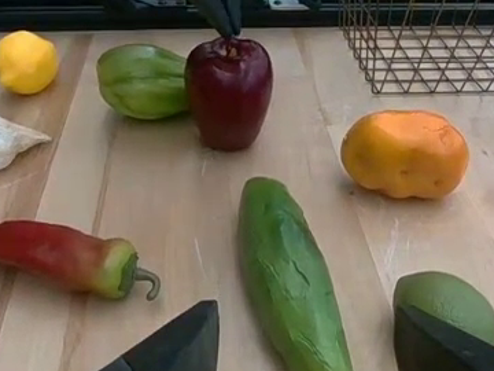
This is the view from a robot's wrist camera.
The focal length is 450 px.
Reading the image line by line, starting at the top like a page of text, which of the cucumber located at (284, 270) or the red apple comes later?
the cucumber

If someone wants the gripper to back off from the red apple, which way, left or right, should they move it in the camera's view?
right

